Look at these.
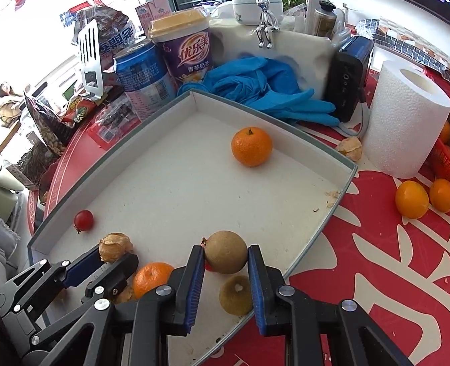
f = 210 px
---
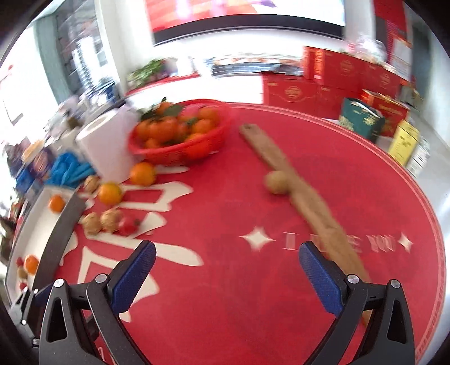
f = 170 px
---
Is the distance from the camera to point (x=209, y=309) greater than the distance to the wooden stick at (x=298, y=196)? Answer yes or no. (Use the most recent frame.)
no
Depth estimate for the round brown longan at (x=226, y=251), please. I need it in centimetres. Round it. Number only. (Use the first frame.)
10
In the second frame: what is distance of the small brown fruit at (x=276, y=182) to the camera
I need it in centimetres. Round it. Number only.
17
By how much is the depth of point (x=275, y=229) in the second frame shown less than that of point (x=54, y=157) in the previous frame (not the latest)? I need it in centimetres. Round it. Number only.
19
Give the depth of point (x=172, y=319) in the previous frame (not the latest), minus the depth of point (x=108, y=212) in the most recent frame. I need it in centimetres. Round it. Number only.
-11
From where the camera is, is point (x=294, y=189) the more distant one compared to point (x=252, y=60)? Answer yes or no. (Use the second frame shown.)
no
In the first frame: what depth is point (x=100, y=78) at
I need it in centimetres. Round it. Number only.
23
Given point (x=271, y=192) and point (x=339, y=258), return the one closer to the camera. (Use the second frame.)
point (x=339, y=258)
